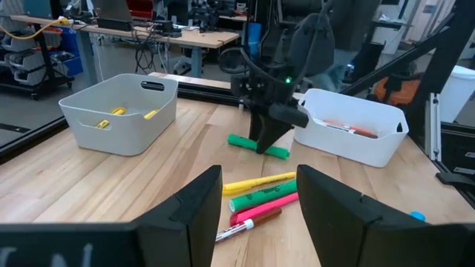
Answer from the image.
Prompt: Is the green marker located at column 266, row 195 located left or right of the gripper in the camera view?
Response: right

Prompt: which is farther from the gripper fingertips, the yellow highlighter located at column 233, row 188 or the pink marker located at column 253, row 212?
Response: yellow highlighter

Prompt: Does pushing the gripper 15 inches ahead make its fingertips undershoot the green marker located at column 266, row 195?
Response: no

